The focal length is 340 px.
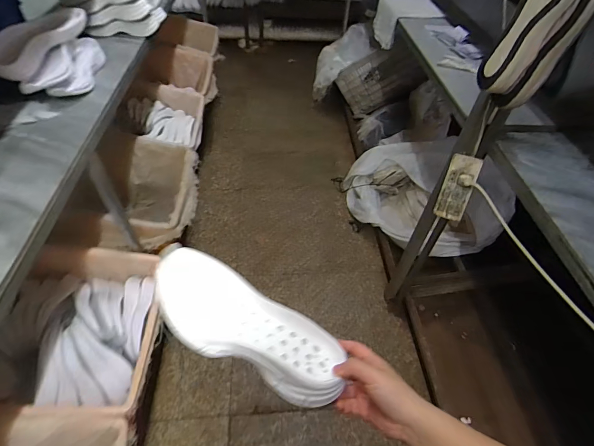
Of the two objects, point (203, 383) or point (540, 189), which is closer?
point (540, 189)

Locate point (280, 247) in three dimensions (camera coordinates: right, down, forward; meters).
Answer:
(-0.089, 0.127, 1.816)

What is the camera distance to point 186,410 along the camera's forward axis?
4.279 ft

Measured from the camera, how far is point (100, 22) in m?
1.174

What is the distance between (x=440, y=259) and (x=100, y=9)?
5.588 feet

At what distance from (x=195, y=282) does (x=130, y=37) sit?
1187mm

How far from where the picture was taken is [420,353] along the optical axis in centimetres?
144.4

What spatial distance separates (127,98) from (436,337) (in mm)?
1849

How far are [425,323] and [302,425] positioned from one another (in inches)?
28.62

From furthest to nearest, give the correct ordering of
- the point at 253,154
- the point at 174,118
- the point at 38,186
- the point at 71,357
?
the point at 253,154
the point at 174,118
the point at 71,357
the point at 38,186

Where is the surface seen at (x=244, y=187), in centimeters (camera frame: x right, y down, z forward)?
(-32.3, -22.1, 211.6)

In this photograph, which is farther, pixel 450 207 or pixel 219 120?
pixel 219 120

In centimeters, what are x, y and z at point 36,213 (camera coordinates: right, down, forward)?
(-50.9, -1.9, 67.3)

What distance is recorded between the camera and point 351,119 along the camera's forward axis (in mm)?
2740

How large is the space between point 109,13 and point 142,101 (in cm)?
61.0

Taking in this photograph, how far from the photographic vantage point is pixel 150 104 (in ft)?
5.876

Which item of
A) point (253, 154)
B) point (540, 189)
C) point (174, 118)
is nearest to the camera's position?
point (540, 189)

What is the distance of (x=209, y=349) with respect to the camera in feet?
1.371

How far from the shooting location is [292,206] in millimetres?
2036

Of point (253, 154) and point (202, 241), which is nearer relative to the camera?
point (202, 241)

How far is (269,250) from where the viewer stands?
1.796 metres

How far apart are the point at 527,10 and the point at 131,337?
4.159 ft

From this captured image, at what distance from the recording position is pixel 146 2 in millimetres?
1189
